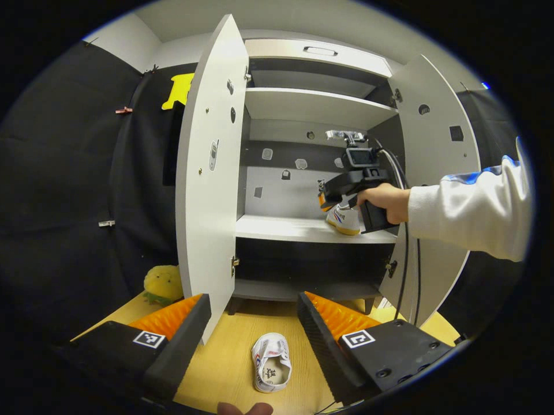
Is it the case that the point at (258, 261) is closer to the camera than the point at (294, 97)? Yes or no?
no
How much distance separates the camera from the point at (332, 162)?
The depth is 0.701 metres.
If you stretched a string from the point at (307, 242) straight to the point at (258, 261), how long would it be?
It's about 0.207 metres.
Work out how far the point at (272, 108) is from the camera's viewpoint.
It's about 0.555 metres away.
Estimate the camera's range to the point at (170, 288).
It's about 0.525 metres away.
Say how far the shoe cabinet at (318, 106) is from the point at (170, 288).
That's roughly 0.884 metres.
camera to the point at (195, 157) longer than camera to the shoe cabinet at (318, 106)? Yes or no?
no
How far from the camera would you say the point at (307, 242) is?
The camera is 0.705 metres from the point at (307, 242).
